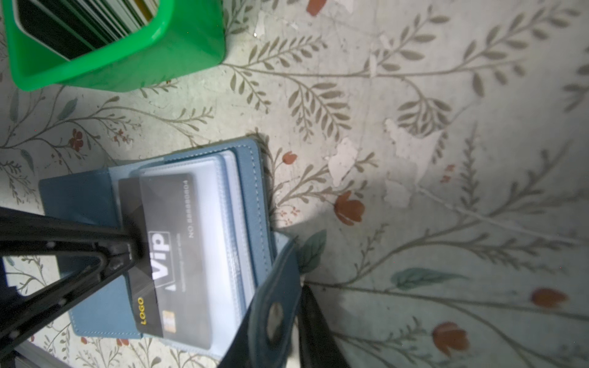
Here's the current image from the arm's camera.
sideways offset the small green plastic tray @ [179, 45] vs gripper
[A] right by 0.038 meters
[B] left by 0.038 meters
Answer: [B]
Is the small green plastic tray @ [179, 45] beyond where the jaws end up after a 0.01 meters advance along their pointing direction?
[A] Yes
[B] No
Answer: [A]
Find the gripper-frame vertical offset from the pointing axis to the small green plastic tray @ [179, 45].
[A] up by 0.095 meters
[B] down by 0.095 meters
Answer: [A]
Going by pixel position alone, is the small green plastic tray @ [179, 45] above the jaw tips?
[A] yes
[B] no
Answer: [A]
